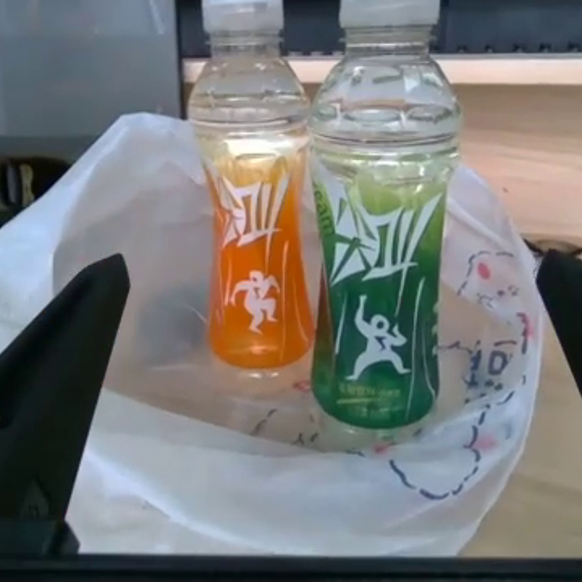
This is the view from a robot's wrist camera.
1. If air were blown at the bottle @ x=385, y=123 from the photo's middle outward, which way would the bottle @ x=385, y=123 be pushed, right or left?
right
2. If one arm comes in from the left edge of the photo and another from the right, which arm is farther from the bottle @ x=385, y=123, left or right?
left
